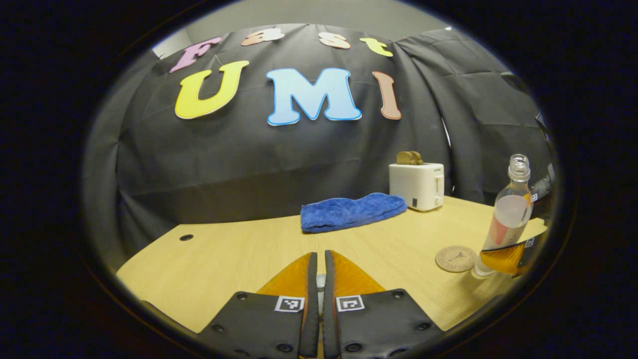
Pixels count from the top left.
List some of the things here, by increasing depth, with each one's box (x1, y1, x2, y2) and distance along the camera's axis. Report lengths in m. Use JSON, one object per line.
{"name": "white toaster", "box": [389, 163, 445, 211], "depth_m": 0.429}
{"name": "blue towel", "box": [301, 192, 407, 233], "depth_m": 0.507}
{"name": "blue letter M", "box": [266, 68, 362, 126], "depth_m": 0.556}

